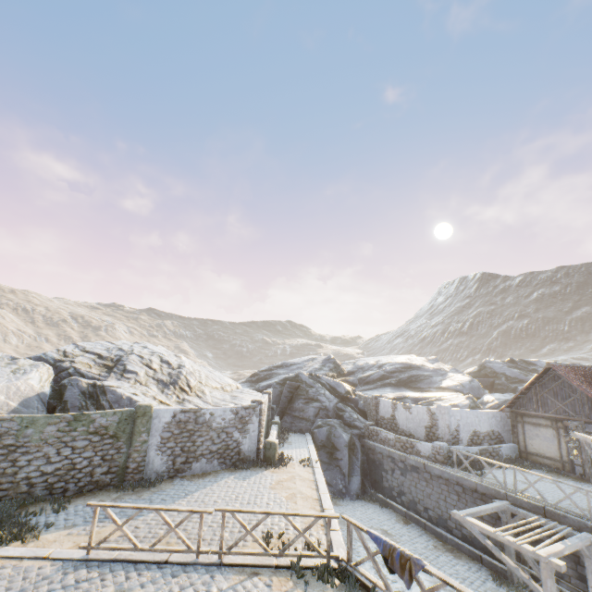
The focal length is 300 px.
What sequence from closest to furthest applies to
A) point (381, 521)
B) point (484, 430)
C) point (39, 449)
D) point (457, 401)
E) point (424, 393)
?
point (39, 449) → point (381, 521) → point (484, 430) → point (457, 401) → point (424, 393)

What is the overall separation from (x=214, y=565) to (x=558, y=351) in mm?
101684

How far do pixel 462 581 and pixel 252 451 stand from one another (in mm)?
10526

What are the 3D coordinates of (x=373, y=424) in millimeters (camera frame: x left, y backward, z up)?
(-5916, -22672, -9813)

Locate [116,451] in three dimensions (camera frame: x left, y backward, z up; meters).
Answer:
(7.51, -12.35, -6.50)

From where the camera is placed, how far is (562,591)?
1117 cm

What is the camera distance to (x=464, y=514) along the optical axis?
11.7 metres

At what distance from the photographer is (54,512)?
991 centimetres

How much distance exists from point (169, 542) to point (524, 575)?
37.3 feet

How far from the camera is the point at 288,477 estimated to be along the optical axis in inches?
554

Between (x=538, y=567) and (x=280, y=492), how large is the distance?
890 cm

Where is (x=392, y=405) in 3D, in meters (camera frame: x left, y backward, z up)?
(-7.17, -21.95, -8.13)

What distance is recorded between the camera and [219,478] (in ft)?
44.5

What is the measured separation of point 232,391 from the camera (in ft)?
89.7

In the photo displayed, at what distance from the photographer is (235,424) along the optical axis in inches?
612

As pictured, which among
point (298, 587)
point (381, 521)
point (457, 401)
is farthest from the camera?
point (457, 401)

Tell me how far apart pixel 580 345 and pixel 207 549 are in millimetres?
102778

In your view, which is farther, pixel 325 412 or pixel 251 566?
pixel 325 412

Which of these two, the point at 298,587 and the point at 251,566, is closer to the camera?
the point at 298,587

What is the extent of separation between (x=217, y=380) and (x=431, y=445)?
19.5m

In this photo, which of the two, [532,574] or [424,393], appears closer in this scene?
[532,574]

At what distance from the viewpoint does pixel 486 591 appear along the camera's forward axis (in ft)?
39.0

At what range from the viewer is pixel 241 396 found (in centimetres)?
2431
